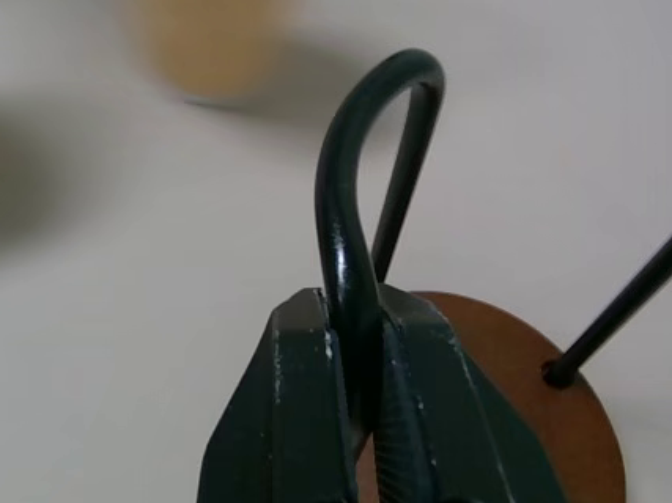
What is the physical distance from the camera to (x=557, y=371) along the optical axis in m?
0.20

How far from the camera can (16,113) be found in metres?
0.23

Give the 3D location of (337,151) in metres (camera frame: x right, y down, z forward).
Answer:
(0.000, -0.014, 0.089)

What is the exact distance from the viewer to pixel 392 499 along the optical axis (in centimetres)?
7.4

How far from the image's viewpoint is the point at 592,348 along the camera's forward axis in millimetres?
202

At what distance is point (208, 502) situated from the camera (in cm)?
6.0

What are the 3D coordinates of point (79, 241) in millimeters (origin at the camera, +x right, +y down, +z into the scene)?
(-90, -4, 211)

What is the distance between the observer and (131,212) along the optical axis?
22.3 cm

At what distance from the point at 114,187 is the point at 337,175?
163 mm

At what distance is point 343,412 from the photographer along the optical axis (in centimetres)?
6.6

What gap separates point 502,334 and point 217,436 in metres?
0.15

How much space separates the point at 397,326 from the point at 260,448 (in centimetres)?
2.3

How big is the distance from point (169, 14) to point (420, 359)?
19.0 cm

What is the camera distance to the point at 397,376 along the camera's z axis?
0.07 m

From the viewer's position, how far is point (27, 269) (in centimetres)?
20.1

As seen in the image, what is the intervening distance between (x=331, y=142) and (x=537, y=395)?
137 mm

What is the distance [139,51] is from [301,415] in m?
0.24

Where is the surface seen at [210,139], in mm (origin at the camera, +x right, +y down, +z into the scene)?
(-52, -46, 251)
